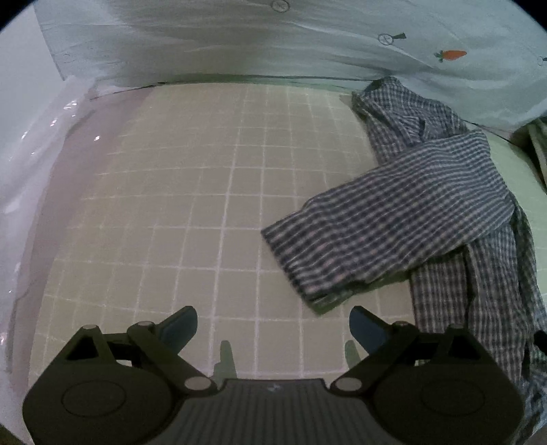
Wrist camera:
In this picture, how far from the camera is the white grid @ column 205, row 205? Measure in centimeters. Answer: 26.7
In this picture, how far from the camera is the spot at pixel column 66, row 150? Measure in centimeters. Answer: 32.8
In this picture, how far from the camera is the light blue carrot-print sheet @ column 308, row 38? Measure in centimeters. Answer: 33.3
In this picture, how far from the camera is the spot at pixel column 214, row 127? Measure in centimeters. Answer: 34.9
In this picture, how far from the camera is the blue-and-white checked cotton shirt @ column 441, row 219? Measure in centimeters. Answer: 22.5
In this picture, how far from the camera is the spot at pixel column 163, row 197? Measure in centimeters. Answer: 27.3
